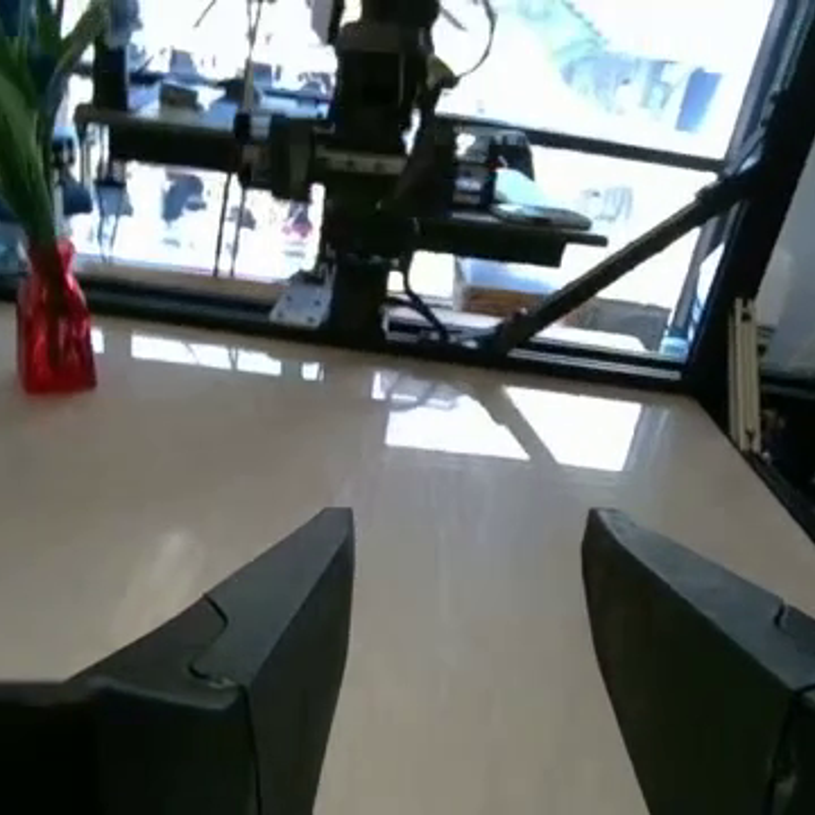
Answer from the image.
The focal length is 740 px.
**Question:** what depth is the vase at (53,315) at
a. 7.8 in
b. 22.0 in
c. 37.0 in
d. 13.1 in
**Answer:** b.

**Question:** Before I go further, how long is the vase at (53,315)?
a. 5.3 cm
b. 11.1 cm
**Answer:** b.

